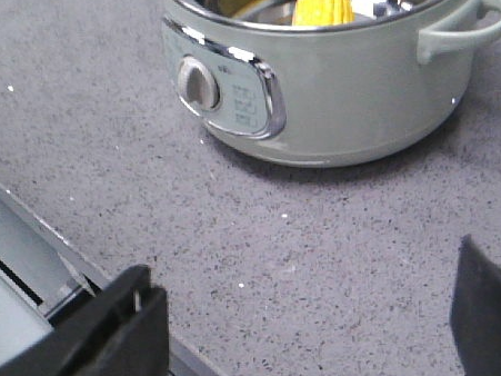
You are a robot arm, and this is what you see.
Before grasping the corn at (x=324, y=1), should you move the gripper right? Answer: yes
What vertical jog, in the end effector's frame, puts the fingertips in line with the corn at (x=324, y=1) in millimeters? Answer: 28 millimetres up
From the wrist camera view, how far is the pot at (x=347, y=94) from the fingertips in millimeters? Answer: approx. 251 millimetres
